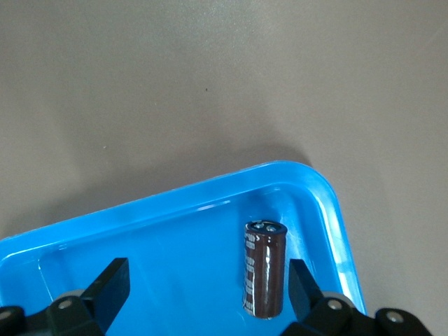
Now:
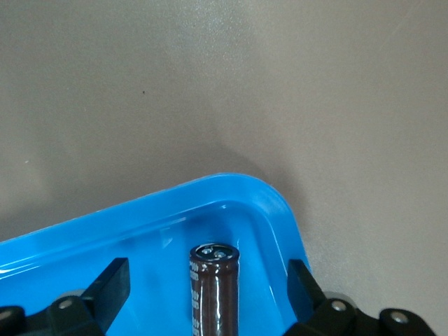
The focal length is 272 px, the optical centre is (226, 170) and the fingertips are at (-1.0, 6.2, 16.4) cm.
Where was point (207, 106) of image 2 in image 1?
[262, 102]
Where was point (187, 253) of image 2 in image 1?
[243, 226]
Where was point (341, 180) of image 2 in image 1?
[375, 169]
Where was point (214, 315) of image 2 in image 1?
[265, 276]
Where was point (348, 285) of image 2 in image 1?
[376, 260]
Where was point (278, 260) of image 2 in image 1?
[321, 236]
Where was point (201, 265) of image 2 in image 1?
[256, 237]
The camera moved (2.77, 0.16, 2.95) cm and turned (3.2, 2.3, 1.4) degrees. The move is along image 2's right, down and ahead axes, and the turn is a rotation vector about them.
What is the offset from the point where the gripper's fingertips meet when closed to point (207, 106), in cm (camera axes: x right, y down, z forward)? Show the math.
In image 1: (262, 102)
Lens distortion: small
Without the rotation = (262, 102) rotated by (-3.2, -2.3, -1.4) degrees = (249, 117)
Shift in x = 249 - 207 = 42 px
Pixels from centre = 249 - 226 = 23 px
Depth = (focal length * move right - pixels from centre * move ahead) / shift = (272 * 2.77 - 23 * 2.95) / 42 = (753.44 - 67.85) / 42 = 685.59 / 42 = 16.3 cm
Right of the camera = (x - centre x) * depth / focal length = (207 - 226) * 16.3 / 272 = -1.1 cm
Down from the camera = (y - centre y) * depth / focal length = (106 - 170) * 16.3 / 272 = -3.8 cm
Offset = (right, down, depth) - fingertips = (-1.1, -3.8, 16.3) - (-1.0, 6.2, 16.4) = (-0.1, -10.0, -0.1) cm
Between the fingers? no
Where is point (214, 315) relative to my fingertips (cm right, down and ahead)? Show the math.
In image 1: (265, 276)
Lens distortion: small
Without the rotation = (265, 276) rotated by (-3.2, -2.3, -1.4) degrees = (258, 292)
Shift in x = 258 - 214 = 44 px
Pixels from centre = 258 - 226 = 32 px
Depth = (focal length * move right - pixels from centre * move ahead) / shift = (272 * 2.77 - 32 * 2.95) / 44 = (753.44 - 94.4) / 44 = 659.04 / 44 = 15.0 cm
Right of the camera = (x - centre x) * depth / focal length = (214 - 226) * 15.0 / 272 = -0.7 cm
Down from the camera = (y - centre y) * depth / focal length = (315 - 170) * 15.0 / 272 = 8.0 cm
Offset = (right, down, depth) - fingertips = (-0.7, 8.0, 15.0) - (-1.0, 6.2, 16.4) = (0.3, 1.8, -1.4) cm
Between the fingers? maybe
